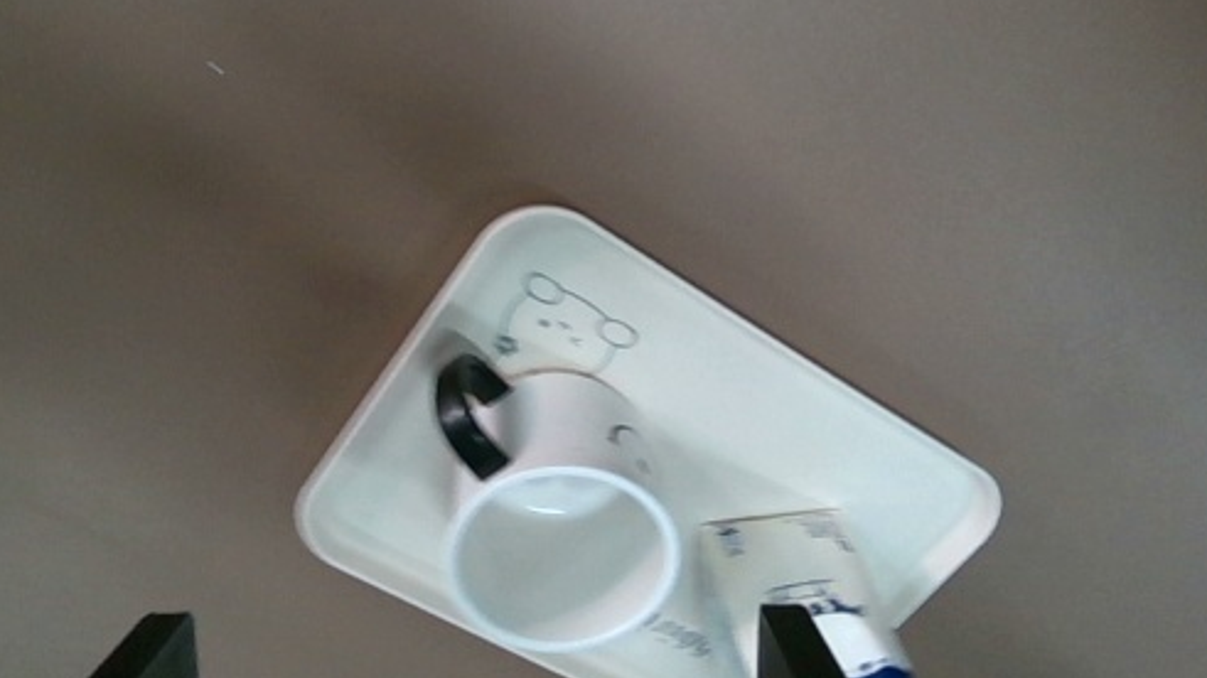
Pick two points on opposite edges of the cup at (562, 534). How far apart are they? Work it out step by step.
Actual span ~ 12.1 cm
Edges: (550, 372), (571, 649)
Apparent span = sqrt((571 - 550)**2 + (649 - 372)**2) = 278 px
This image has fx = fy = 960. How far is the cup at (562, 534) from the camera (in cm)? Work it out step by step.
Depth = focal length * actual span / apparent span = 960 * 12.1 / 278 = 41.8 cm
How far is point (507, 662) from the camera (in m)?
0.517
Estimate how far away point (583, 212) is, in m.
0.418
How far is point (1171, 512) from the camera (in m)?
0.500
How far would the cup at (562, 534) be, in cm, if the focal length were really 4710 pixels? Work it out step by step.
Depth = focal length * actual span / apparent span = 4710 * 12.1 / 278 = 205.0 cm
